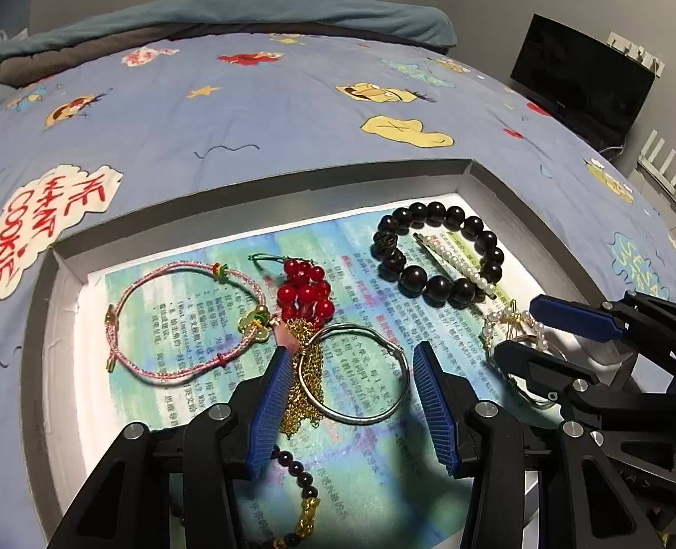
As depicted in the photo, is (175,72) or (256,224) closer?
(256,224)

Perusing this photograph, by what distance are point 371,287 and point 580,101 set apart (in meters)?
1.535

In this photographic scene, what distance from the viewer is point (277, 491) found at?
0.094 metres

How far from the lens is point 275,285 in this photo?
0.502 feet

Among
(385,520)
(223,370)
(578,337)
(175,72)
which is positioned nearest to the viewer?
(385,520)

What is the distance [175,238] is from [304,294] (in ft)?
0.261

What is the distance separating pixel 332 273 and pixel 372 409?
2.94 inches

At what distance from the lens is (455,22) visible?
1.501 meters

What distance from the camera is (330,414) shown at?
0.117 meters

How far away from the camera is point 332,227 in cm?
18.5

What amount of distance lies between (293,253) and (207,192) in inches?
2.28

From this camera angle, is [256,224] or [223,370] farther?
[256,224]

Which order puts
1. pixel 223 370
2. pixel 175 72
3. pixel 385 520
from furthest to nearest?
pixel 175 72 → pixel 223 370 → pixel 385 520

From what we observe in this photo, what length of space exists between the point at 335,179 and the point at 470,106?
407 mm

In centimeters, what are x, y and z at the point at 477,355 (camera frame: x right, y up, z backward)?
(7.2, -4.2, -14.4)

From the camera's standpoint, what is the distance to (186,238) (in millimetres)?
155

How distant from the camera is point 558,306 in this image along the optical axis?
13.9 cm

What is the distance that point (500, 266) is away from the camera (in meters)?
0.172

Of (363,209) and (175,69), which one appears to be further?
(175,69)

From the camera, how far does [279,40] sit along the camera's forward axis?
61.1 cm

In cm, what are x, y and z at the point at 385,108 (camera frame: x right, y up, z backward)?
(5.7, 21.0, -34.1)

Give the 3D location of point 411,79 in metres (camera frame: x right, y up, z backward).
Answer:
(0.132, 0.366, -0.476)

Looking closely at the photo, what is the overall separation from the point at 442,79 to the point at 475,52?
4.987ft
